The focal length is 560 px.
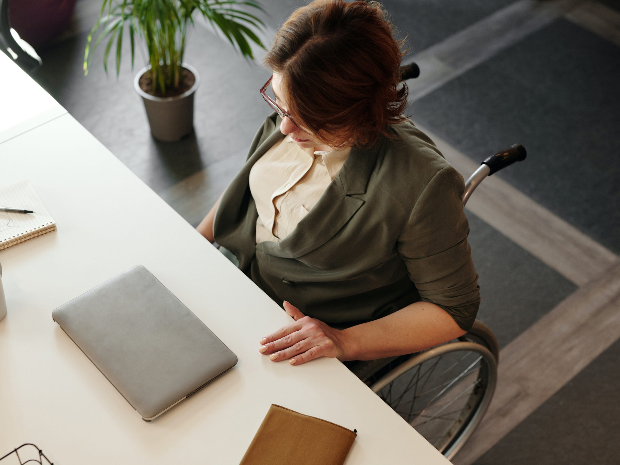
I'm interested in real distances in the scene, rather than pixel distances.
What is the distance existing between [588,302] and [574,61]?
63.0 inches

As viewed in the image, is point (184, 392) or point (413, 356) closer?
point (184, 392)

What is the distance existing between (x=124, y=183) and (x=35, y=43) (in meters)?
2.07

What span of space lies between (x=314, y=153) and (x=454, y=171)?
0.31 metres

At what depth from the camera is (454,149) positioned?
257 cm

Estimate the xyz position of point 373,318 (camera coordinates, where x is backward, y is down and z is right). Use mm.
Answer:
(-1234, 189, 138)

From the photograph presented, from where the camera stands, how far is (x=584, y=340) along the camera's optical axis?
197 cm

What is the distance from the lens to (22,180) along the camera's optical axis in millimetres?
1227

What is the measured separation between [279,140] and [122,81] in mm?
1836

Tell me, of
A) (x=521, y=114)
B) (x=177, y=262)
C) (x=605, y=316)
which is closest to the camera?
(x=177, y=262)

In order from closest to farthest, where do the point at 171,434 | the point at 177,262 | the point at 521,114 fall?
the point at 171,434, the point at 177,262, the point at 521,114

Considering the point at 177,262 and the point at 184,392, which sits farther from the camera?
the point at 177,262

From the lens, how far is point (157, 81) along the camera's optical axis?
7.83 ft

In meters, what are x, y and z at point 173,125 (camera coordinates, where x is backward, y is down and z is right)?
(-2.50, -0.47, -0.60)

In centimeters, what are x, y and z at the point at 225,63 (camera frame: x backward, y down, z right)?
(-294, -88, -44)

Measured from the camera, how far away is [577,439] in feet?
5.71

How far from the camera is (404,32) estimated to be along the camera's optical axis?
3122 millimetres

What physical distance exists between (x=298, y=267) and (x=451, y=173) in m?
0.40

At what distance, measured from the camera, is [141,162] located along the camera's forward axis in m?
2.49

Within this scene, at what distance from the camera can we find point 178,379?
3.04ft

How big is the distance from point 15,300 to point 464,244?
84cm

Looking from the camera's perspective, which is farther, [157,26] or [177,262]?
[157,26]

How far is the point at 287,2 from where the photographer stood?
10.6ft
